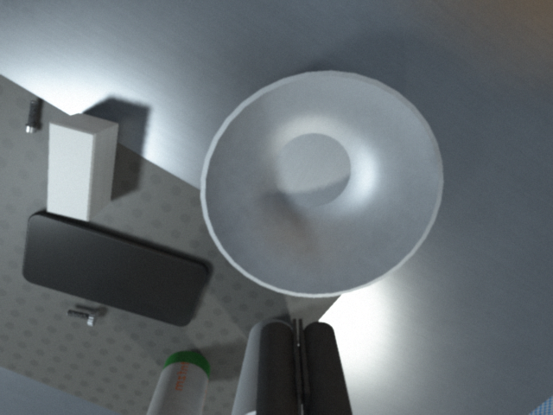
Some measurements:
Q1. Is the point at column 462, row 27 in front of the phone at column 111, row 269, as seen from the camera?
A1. yes

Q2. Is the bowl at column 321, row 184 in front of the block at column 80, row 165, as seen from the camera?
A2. no

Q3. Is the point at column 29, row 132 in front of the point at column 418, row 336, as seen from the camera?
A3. yes

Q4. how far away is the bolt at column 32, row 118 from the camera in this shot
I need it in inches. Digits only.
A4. 10.3

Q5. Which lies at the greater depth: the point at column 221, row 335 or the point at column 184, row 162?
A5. point at column 221, row 335

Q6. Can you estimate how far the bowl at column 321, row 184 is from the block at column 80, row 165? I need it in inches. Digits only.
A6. 7.1

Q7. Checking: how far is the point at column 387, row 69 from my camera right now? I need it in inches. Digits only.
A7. 10.1

